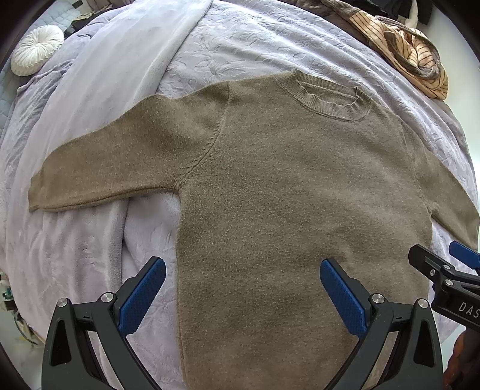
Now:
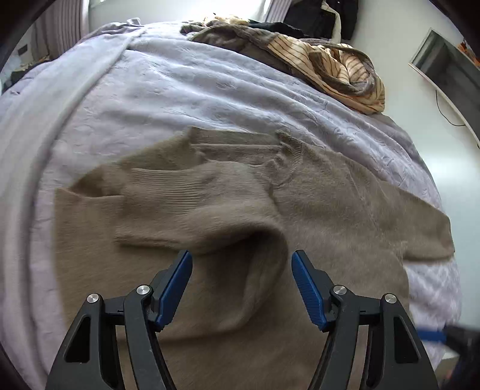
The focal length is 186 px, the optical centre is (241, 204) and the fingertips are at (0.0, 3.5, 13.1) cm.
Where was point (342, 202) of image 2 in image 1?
[393, 148]
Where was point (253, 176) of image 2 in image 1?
[337, 111]
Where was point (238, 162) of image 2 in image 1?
[327, 101]
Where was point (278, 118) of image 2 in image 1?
[356, 78]
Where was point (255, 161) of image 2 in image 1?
[338, 102]
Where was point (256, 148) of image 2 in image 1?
[339, 94]
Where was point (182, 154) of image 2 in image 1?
[291, 85]
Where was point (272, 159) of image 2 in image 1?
[350, 104]
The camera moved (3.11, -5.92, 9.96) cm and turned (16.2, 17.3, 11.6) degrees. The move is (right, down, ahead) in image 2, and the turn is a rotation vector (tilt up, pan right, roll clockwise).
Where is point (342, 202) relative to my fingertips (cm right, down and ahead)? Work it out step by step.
Same point in image 1: (393, 148)
Lens distortion: too large to triangulate
Depth by eye ≈ 22.4 cm
Right of the camera ≈ 13.6 cm
Down from the camera ≈ -0.3 cm
From the fingertips = (right, down, depth) - fingertips = (13.6, -0.3, 22.4) - (0.0, 3.5, 13.1) = (13.6, -3.8, 9.3) cm
Is that point where the fingertips would close? no
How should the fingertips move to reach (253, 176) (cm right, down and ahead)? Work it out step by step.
Same point in image 1: (337, 111)
Lens distortion: too large to triangulate
Depth by eye ≈ 19.8 cm
Right of the camera = (x - centre x) * depth / focal length = (253 - 241) * 19.8 / 186 = 1.3 cm
Down from the camera = (y - centre y) * depth / focal length = (176 - 204) * 19.8 / 186 = -3.0 cm
From the fingertips = (right, down, depth) - fingertips = (1.3, -3.0, 19.8) - (0.0, 3.5, 13.1) = (1.3, -6.5, 6.7) cm
Is that point where the fingertips would close? no
